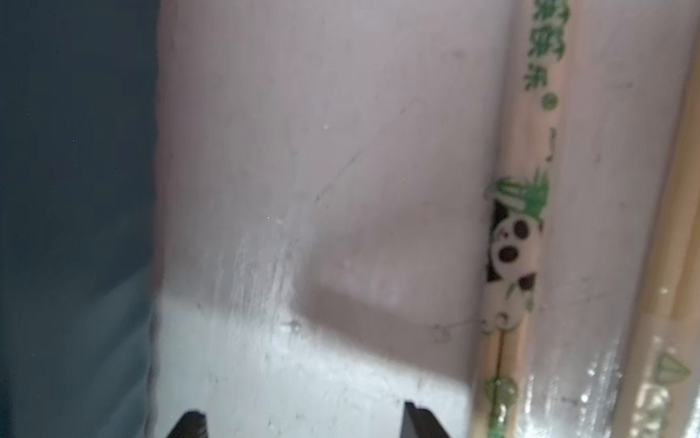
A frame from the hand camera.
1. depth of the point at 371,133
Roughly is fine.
Around 11 centimeters.
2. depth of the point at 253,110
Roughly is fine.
Around 11 centimeters.
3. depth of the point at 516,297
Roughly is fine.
Around 11 centimeters.
